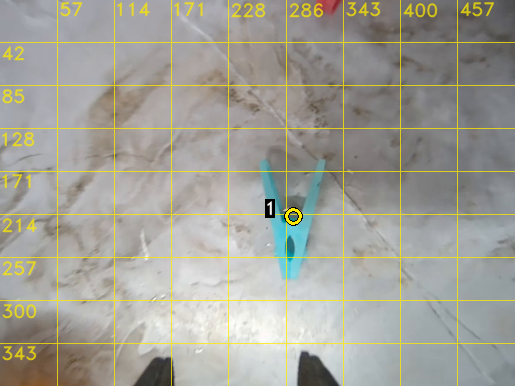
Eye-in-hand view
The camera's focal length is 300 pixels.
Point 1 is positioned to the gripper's right.
